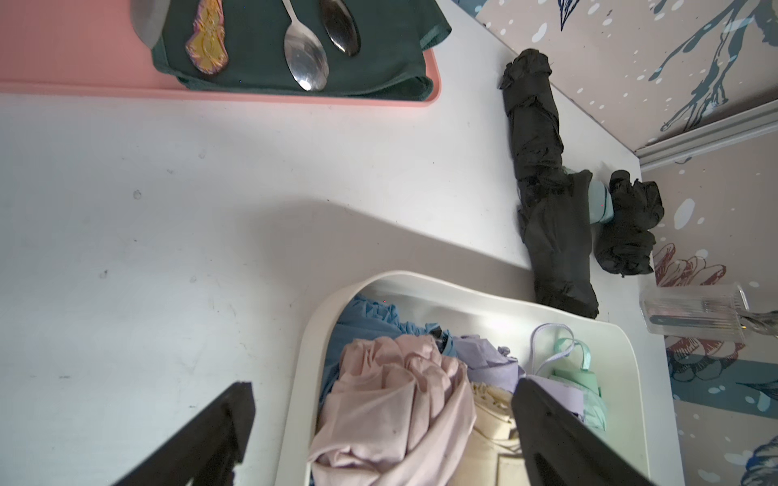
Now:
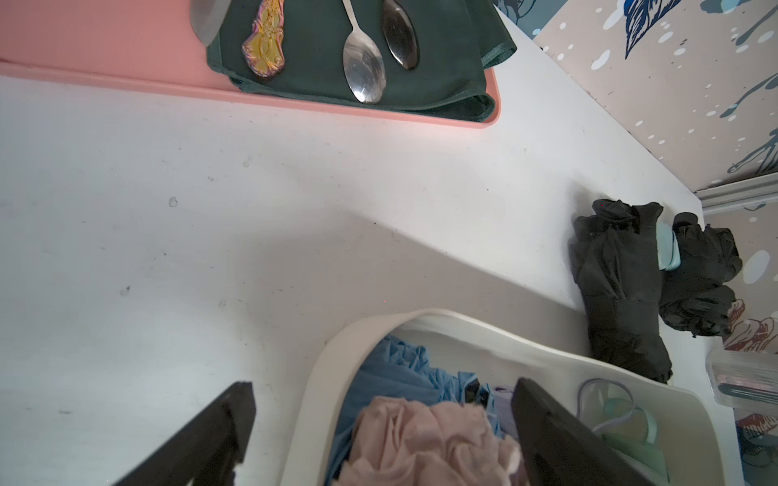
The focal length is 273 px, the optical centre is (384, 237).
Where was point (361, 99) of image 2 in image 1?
[306, 87]
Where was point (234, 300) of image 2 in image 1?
[203, 276]
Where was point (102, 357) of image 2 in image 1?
[91, 330]
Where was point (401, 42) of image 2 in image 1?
[341, 30]
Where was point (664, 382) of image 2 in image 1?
[590, 315]
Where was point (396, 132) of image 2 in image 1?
[343, 116]
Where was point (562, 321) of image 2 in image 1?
[510, 277]
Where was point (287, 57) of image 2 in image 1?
[230, 53]
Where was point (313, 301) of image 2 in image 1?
[276, 272]
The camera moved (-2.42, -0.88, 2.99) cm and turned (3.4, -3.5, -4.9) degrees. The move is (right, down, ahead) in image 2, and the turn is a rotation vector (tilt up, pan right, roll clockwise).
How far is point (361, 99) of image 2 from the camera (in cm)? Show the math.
Same point in image 1: (306, 87)
Lens distortion: small, but non-square pixels can throw off triangulation
Estimated depth ≈ 21.3 cm
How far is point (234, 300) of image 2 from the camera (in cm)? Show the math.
Same point in image 1: (203, 276)
Lens distortion: small
Without the rotation = (203, 276) rotated by (-3.4, 3.5, 4.9) degrees = (221, 276)
Parallax in y = 276 - 300 = -24 px
Pixels from centre = 276 - 237 = 39 px
Depth = (focal length · move down - pixels from centre · move ahead) / parallax = (273 · (-0.88) - 39 · 2.99) / (-24) = (-240.24 - 116.61) / (-24) = -356.85 / (-24) = 14.9 cm
